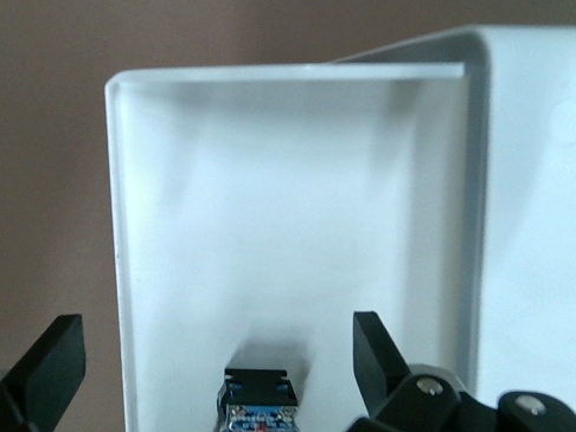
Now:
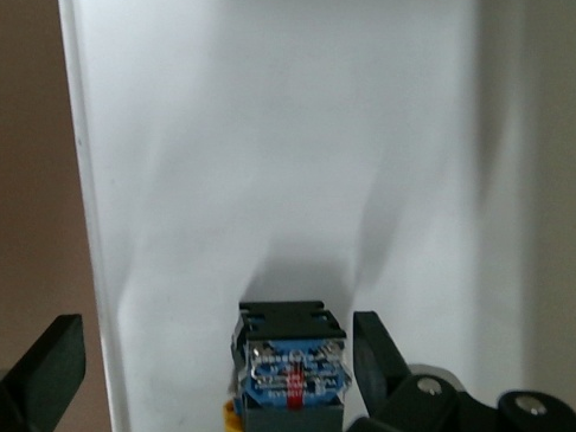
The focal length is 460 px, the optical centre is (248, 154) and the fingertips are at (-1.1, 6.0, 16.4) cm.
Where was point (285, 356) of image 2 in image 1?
[253, 417]
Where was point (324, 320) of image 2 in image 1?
[285, 388]
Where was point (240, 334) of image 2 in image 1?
[223, 396]
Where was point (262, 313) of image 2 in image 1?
[240, 380]
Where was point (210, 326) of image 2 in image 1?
[203, 384]
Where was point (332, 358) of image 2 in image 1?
[287, 419]
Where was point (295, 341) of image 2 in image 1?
[261, 406]
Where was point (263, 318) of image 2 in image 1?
[241, 384]
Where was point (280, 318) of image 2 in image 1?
[253, 386]
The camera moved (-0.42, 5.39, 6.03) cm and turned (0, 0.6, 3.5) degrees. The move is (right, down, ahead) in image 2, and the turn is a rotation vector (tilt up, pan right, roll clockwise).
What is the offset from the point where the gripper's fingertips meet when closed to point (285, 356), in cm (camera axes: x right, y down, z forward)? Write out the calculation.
Match in image 1: (253, 417)
Lens distortion: small
With the camera's turn undone = (253, 417) rotated by (0, -0.6, -3.5) degrees = (264, 416)
Shift in y = 416 - 356 = 60 px
Pixels from centre = 416 - 154 = 262 px
Depth = (focal length * move down - pixels from centre * move ahead) / shift = (460 * 5.39 - 262 * 6.03) / 60 = (2479.4 - 1579.86) / 60 = 899.54 / 60 = 15.0 cm
Right of the camera = (x - centre x) * depth / focal length = (285 - 248) * 15.0 / 460 = 1.2 cm
Down from the camera = (y - centre y) * depth / focal length = (356 - 154) * 15.0 / 460 = 6.6 cm
Offset = (right, down, depth) - fingertips = (1.2, 6.6, 15.0) - (-1.1, 6.0, 16.4) = (2.3, 0.6, -1.4) cm
Between the fingers? maybe
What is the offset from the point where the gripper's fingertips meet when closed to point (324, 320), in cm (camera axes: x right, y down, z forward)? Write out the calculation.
Match in image 1: (285, 388)
Lens distortion: small
With the camera's turn undone = (285, 388) rotated by (0, -0.6, -3.5) degrees = (294, 385)
Shift in y = 385 - 320 = 65 px
Pixels from centre = 385 - 154 = 231 px
Depth = (focal length * move down - pixels from centre * move ahead) / shift = (460 * 5.39 - 231 * 6.03) / 65 = (2479.4 - 1392.93) / 65 = 1086.47 / 65 = 16.7 cm
Right of the camera = (x - centre x) * depth / focal length = (324 - 248) * 16.7 / 460 = 2.8 cm
Down from the camera = (y - centre y) * depth / focal length = (320 - 154) * 16.7 / 460 = 6.0 cm
Offset = (right, down, depth) - fingertips = (2.8, 6.0, 16.7) - (-1.1, 6.0, 16.4) = (3.9, 0.0, 0.3) cm
Between the fingers? maybe
